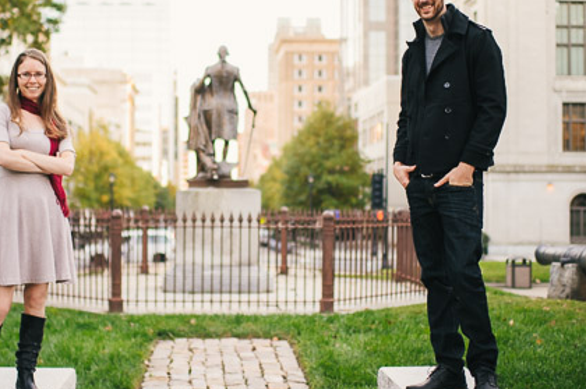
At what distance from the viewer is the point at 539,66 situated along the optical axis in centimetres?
3940

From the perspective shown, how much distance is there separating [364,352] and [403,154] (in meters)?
3.90

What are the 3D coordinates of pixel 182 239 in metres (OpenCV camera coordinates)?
(-2.13, 0.86, 14.25)

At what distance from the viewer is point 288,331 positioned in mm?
9714

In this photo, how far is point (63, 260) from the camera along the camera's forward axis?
4.29 meters

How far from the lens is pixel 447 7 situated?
435cm

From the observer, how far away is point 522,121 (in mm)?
39317

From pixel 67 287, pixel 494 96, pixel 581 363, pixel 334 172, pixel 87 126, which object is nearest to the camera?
pixel 494 96

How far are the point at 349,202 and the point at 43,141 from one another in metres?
49.5

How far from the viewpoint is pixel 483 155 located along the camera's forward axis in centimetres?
405

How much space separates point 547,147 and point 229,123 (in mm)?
28439

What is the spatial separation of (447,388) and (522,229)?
36528mm

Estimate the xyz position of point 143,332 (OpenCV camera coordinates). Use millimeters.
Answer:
(-1893, 1742, 9352)

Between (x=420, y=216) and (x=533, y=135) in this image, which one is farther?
(x=533, y=135)

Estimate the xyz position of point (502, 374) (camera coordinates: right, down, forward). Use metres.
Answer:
(1.80, 1.55, 6.68)

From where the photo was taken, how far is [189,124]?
15.3m

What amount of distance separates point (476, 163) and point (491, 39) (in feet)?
2.25

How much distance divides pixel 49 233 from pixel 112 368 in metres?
3.28

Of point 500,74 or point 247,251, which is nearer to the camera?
point 500,74

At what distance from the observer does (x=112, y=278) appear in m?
11.8

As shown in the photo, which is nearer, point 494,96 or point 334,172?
point 494,96

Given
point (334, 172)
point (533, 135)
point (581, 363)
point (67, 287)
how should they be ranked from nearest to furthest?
point (581, 363), point (67, 287), point (533, 135), point (334, 172)

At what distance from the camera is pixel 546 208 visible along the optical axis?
3925 centimetres
